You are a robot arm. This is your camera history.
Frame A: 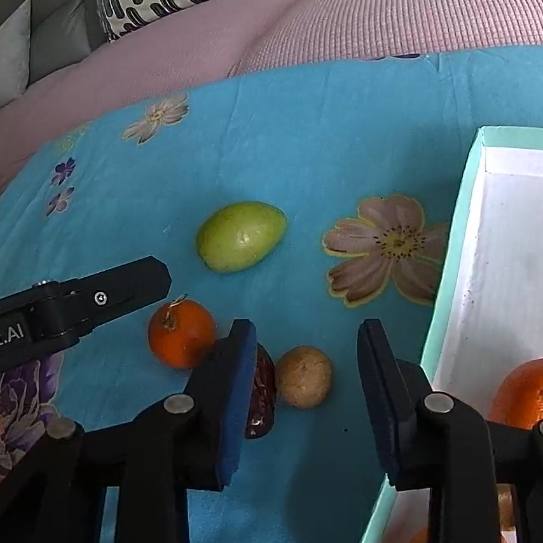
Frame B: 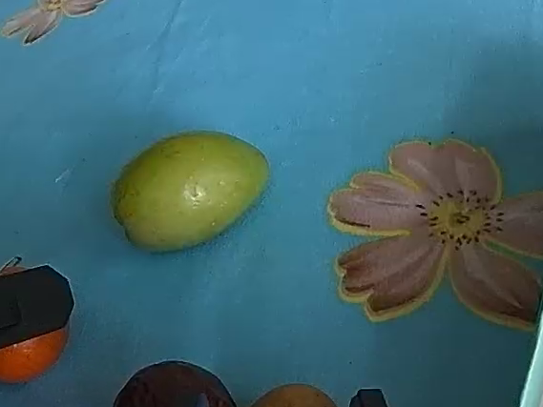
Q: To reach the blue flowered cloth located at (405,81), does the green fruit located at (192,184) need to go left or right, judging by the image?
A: right
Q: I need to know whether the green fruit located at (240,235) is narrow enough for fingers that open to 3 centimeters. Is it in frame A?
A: no
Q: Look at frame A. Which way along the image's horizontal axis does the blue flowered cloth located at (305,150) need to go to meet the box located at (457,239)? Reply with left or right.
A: right
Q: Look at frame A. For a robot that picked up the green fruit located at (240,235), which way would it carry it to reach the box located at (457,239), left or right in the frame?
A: right
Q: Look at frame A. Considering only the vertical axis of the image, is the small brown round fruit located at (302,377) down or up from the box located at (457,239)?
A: down
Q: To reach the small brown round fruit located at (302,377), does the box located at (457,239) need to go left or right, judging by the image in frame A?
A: left
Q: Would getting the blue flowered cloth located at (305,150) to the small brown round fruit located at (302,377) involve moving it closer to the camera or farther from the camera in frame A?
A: closer
